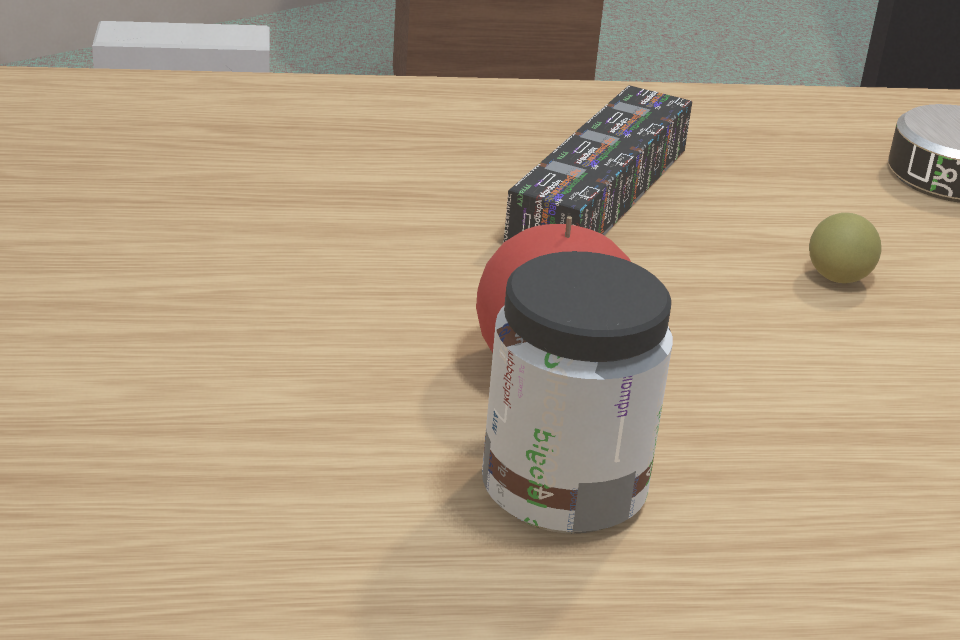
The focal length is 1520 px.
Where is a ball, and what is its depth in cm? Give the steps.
Location: (845, 247)
Edge pixels: (809, 247), (880, 247)
Span in pixels = 880 − 809 = 71 px
Real span ≈ 3.8 cm
Depth = focal length × real span ÷ span in pixels = 1520 × 3.8 ÷ 71 = 81.4 cm
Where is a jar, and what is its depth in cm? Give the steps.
Location: (576, 391)
Edge pixels: (565, 532), (591, 252)
Span in pixels = √((591 − 565)² + (532 − 252)²) = 281 px
Real span ≈ 12.0 cm
Depth = focal length × real span ÷ span in pixels = 1520 × 12.0 ÷ 281 = 64.9 cm
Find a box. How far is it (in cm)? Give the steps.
Location: (603, 164)
Edge pixels: (568, 138), (629, 208)
Span in pixels = √((629 − 568)² + (208 − 138)²) = 93 px
Real span ≈ 5.6 cm
Depth = focal length × real span ÷ span in pixels = 1520 × 5.6 ÷ 93 = 91.5 cm
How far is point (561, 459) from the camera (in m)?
0.627
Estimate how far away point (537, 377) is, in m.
0.612
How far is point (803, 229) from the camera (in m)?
0.918
